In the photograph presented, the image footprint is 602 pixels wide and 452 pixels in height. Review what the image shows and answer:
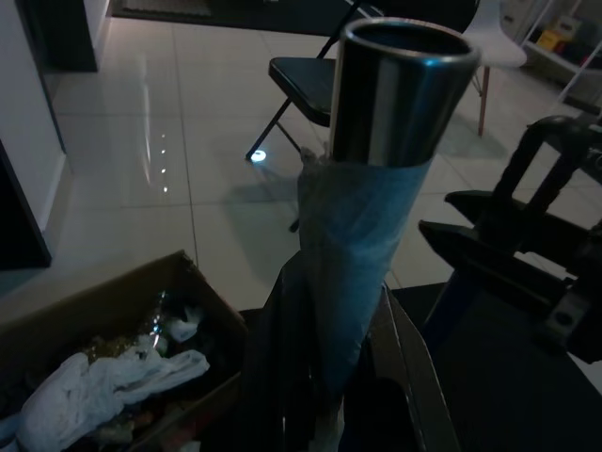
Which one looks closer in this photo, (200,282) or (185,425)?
(185,425)

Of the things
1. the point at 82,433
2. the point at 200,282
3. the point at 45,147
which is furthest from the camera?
the point at 45,147

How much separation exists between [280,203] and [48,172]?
0.67 metres

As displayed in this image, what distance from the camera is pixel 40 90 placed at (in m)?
0.98

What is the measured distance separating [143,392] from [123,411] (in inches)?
2.99

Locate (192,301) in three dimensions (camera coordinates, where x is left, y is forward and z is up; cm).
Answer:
(24.2, 85.4, -16.8)

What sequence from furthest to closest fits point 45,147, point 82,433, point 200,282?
point 45,147 → point 200,282 → point 82,433

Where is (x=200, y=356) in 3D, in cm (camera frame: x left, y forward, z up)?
(18.6, 71.2, -24.3)

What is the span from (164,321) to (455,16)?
1.00m

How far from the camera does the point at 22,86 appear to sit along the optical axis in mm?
877

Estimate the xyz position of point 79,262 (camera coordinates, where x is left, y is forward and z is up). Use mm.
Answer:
(573, 980, -90)

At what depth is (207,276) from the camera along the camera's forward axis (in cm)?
101.7

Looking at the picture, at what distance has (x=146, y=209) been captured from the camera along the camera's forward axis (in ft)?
3.79

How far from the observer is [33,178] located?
89.8cm

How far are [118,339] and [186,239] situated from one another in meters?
0.42

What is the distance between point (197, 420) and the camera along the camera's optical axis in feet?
2.21

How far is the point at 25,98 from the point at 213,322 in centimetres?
69.5

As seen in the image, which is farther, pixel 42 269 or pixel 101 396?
pixel 42 269

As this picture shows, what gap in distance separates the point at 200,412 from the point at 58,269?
569mm

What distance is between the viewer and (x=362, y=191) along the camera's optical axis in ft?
0.28

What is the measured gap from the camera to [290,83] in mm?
1081

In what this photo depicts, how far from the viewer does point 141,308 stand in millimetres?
827
